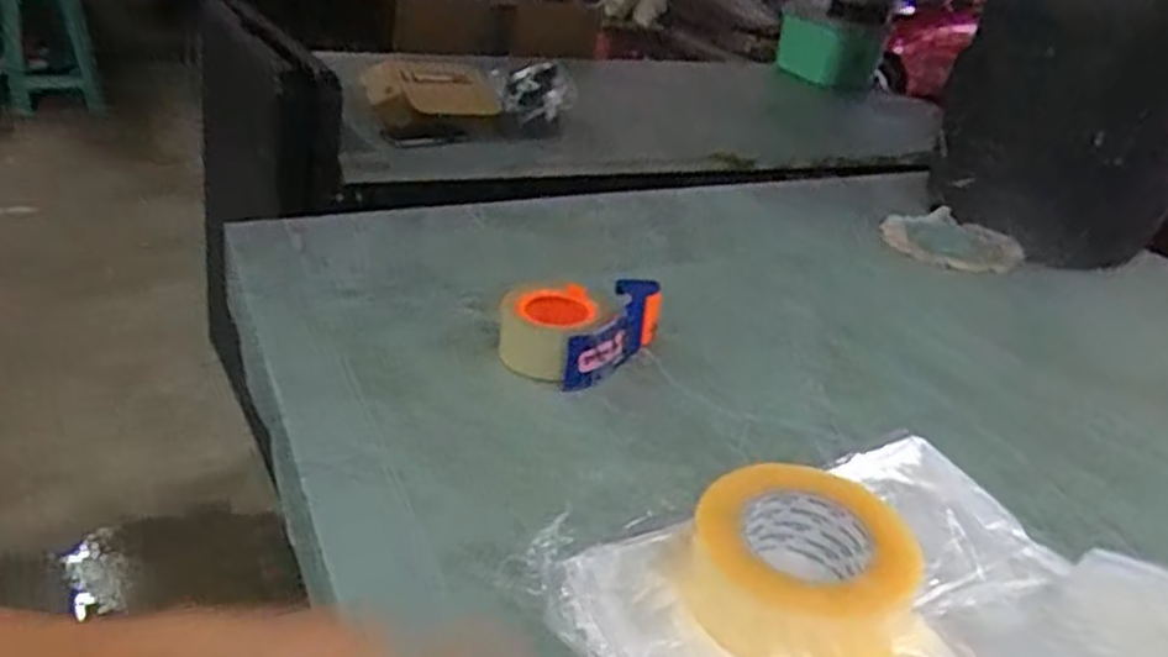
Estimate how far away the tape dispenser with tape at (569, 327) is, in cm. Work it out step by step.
Opposite edges: (498, 340), (657, 328)
True size ≈ 15.0 cm
Size in the image = √((657 − 498)² + (340 − 328)²) = 159 px
Focal length ≈ 840 px
Depth = focal length × true size / size in the image = 840 × 15.0 / 159 = 79.2 cm
